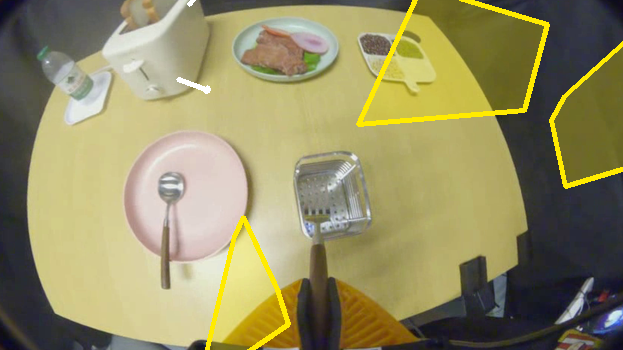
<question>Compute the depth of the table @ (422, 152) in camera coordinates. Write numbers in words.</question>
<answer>forty-one centimetres</answer>
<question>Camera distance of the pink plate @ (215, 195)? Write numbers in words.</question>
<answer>thirty-five centimetres</answer>
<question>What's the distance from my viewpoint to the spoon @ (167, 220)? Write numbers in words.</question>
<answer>thirty-one centimetres</answer>
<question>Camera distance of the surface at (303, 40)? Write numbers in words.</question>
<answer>forty-three centimetres</answer>
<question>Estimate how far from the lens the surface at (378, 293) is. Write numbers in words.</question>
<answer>thirty-three centimetres</answer>
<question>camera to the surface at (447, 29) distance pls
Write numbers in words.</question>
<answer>sixty-one centimetres</answer>
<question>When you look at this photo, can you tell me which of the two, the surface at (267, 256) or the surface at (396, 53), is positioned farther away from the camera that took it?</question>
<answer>the surface at (396, 53)</answer>
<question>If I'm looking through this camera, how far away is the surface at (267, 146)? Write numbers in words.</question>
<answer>thirty-eight centimetres</answer>
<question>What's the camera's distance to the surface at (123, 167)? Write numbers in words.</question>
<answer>thirty-four centimetres</answer>
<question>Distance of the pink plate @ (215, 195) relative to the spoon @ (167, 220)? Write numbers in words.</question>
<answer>nine centimetres</answer>
